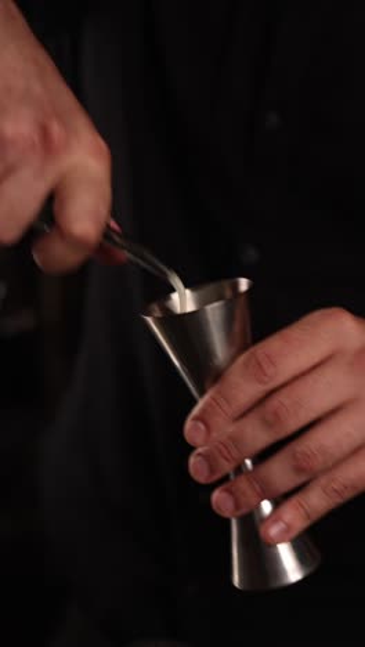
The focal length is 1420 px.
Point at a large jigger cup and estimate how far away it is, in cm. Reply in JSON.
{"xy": [201, 369], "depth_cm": 56.5}
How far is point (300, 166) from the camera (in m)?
0.75
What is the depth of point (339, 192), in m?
0.74
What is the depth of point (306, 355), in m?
0.57
